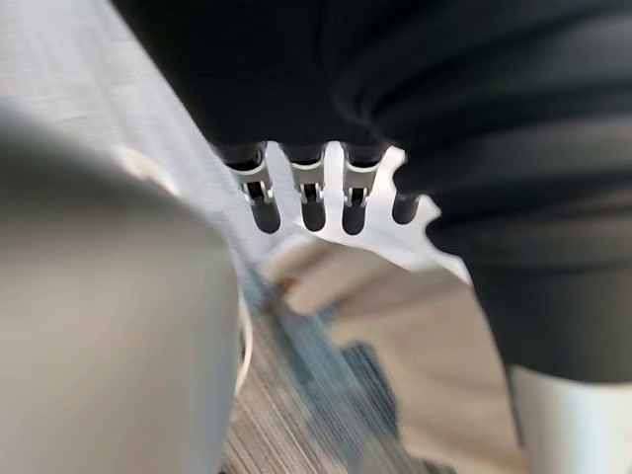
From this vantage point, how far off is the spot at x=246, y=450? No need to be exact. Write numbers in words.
Twenty-one inches.
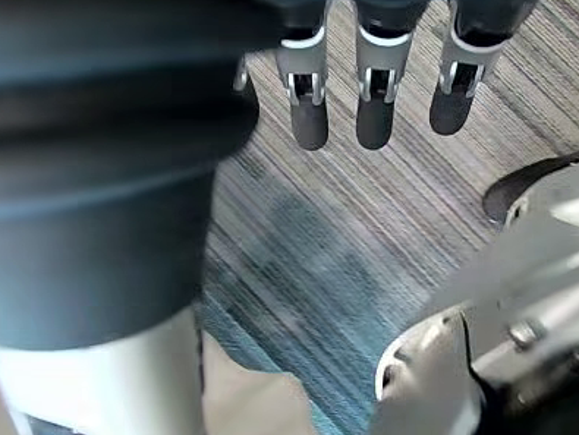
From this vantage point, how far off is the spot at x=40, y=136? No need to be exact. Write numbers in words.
Two inches.
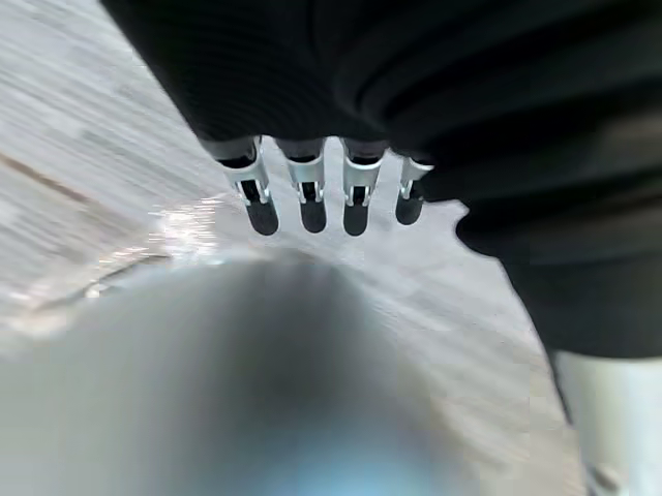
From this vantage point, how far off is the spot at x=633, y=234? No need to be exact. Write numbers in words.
Two inches.
